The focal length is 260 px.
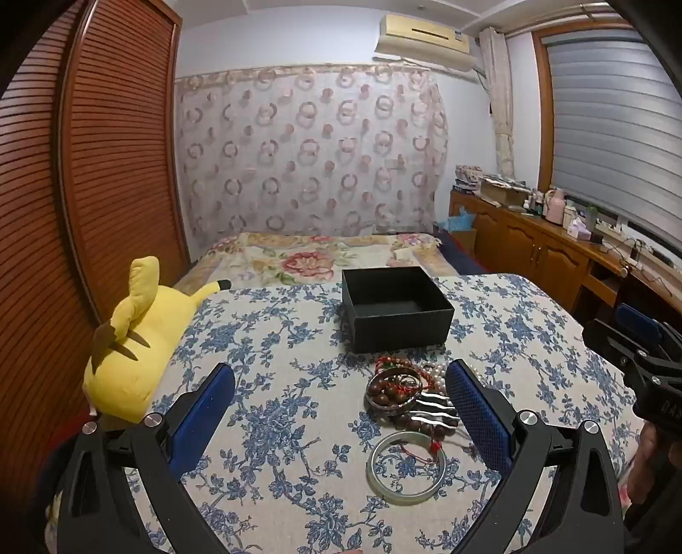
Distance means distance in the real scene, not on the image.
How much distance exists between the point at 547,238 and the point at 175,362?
1.727 meters

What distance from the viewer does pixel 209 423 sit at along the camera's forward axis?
0.079m

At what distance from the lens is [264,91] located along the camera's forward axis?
1589mm

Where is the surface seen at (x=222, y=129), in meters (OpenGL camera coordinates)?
(-0.961, 1.306, -1.679)

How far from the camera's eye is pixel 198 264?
3.828 ft

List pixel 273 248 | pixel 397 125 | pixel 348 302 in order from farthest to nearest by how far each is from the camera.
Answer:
1. pixel 397 125
2. pixel 273 248
3. pixel 348 302

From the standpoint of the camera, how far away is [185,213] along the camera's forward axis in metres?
1.954

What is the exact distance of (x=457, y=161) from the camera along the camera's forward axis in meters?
2.050

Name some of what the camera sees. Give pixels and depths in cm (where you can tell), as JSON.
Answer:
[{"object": "floral tablecloth", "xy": [276, 383], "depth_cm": 27.8}, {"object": "black box", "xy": [397, 308]}]

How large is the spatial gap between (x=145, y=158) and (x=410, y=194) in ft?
6.560

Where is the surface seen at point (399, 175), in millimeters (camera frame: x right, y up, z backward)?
(504, 980, -2060)

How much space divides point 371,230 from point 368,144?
766 millimetres

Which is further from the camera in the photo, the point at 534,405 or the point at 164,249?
the point at 164,249

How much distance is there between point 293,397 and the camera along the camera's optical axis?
10.29 inches

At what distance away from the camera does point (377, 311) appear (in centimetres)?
40.0

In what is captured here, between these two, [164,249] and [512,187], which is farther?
[512,187]

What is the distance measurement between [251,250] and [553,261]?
1691mm

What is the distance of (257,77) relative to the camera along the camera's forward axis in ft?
4.957
